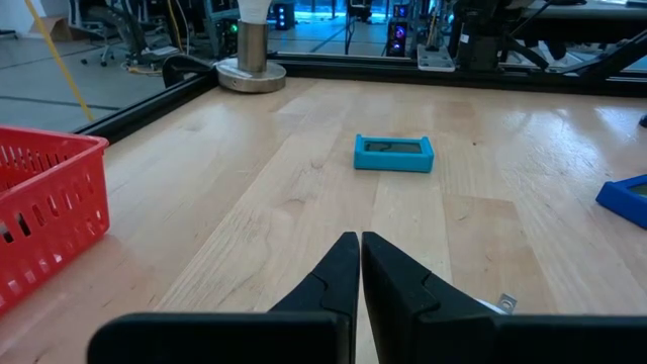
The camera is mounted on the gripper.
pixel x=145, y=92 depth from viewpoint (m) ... 2.979
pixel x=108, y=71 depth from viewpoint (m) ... 3.574
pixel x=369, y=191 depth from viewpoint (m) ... 0.236
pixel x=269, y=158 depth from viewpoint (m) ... 0.279
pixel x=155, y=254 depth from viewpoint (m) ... 0.183
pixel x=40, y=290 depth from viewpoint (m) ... 0.161
